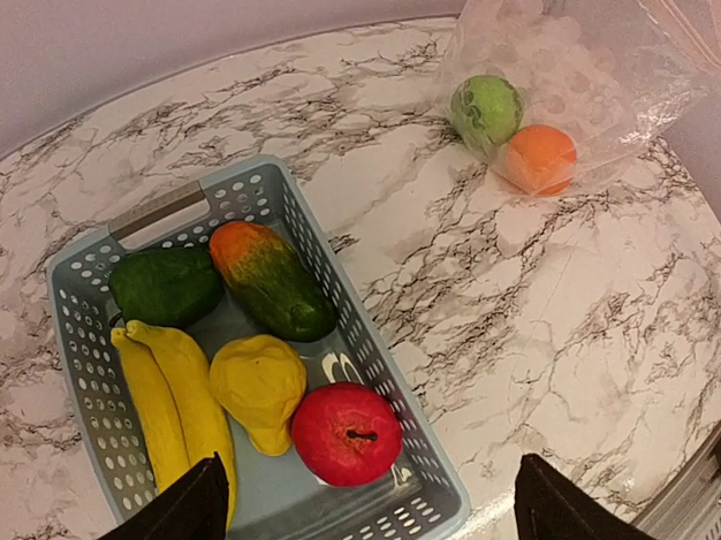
I want to know how far the spot at (672, 282) is from the camera. Roughly is fine.
38 centimeters

Tell me the distance from the viewpoint to the spot at (643, 207). Roughly is fine.
41 centimeters

In terms of distance from the camera, does the spot at (472, 379) exceed the spot at (556, 531)? Reply YES or NO.
YES

What is the depth value of the spot at (525, 304)? Roughly is fine.
35 centimeters

Give the depth of the spot at (478, 232) relative to the camera. Roughly is fine.
37 centimeters

how far is it the spot at (478, 232) to the spot at (525, 304)
Roughly is fine.
9 centimeters

